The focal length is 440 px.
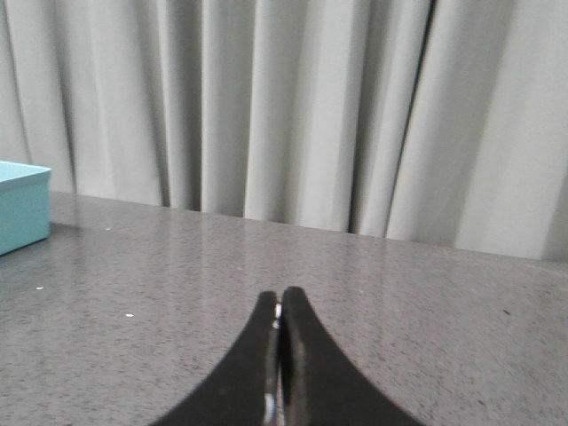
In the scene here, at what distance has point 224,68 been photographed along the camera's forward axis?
0.746 m

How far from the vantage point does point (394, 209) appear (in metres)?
0.698

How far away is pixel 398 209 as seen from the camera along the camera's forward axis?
2.274 ft

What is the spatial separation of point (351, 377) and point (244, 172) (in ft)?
2.457

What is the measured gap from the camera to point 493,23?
0.610m

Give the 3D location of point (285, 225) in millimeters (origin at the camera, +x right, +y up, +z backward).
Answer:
(7, -39, -735)

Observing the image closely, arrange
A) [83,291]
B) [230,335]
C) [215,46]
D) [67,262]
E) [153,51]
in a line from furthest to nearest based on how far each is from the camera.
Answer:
[153,51]
[215,46]
[67,262]
[83,291]
[230,335]

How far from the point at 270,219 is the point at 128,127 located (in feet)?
1.013

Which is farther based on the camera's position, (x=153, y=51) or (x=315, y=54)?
(x=153, y=51)

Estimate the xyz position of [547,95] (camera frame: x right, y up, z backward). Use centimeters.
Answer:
(36.1, 14.6, -59.9)

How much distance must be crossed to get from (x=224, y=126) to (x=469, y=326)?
508 millimetres

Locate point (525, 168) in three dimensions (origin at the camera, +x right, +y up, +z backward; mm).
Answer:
(352, 50, -634)

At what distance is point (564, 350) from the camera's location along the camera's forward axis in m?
0.428

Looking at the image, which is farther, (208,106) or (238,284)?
(208,106)

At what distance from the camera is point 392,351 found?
0.414m

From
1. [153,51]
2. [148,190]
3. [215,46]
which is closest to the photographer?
[215,46]

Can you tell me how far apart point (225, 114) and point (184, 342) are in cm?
45.9

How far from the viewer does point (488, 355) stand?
41.4cm

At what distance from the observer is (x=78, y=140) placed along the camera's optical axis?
0.868 m

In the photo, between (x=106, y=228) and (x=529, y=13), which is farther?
(x=106, y=228)

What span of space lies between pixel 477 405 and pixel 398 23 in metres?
0.494

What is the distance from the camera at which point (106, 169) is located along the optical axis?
2.803 feet

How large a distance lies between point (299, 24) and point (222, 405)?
0.704m
